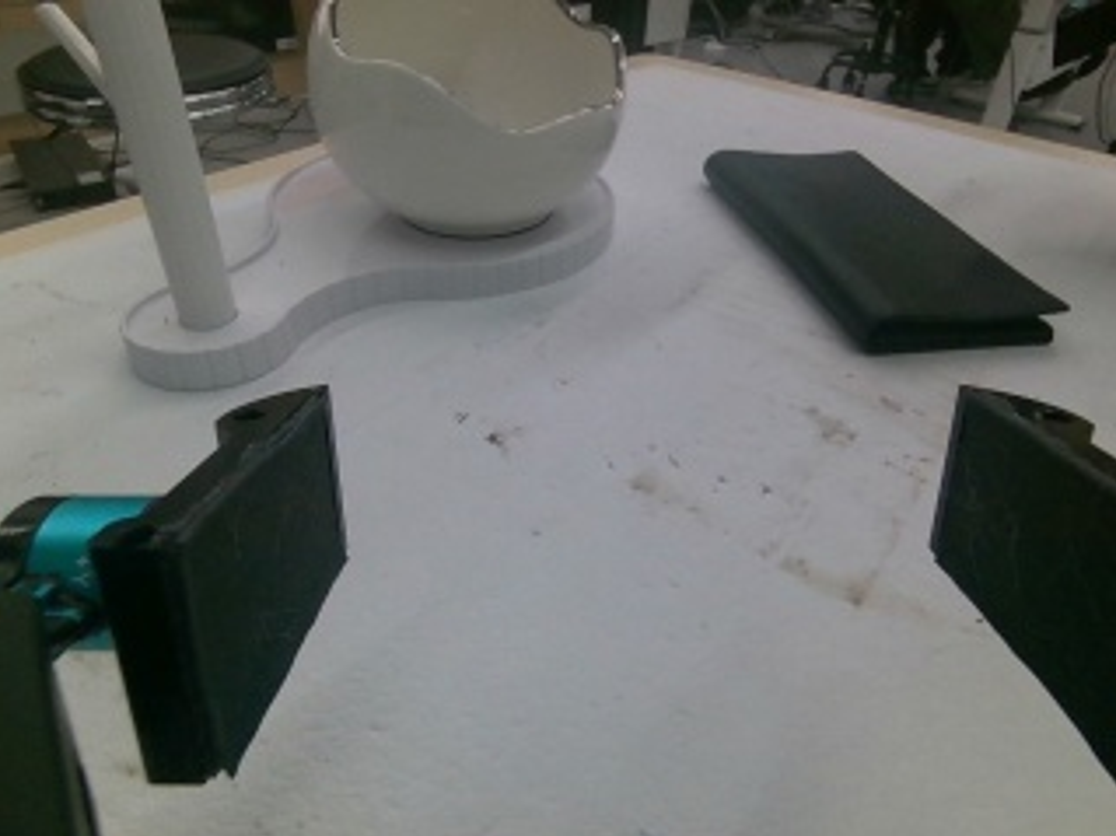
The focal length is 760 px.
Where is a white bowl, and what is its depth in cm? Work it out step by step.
Pixel: (428, 134)
Edges: (316, 118), (617, 118)
Size in the image = 617 − 316 = 301 px
Physical size ≈ 12.2 cm
Depth = focal length × physical size ÷ size in the image = 760 × 12.2 ÷ 301 = 30.8 cm
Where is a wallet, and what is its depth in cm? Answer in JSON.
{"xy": [907, 281], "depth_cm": 31.7}
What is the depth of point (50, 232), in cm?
37.8
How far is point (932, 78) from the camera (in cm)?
261.8
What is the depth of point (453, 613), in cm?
19.5
